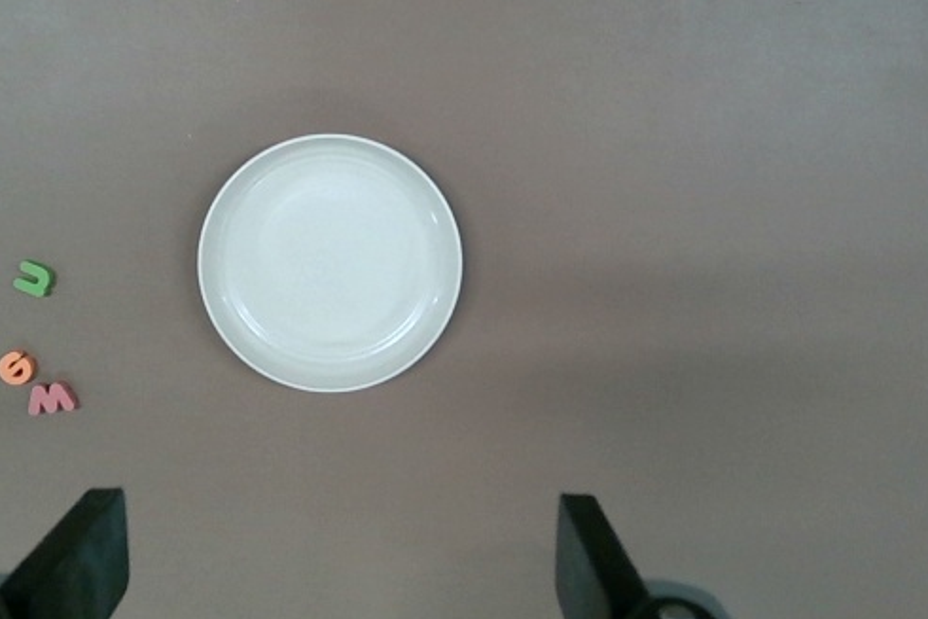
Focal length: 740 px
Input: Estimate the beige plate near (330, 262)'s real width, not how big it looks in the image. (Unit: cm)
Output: 20.0 cm
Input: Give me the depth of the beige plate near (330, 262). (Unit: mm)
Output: 572 mm
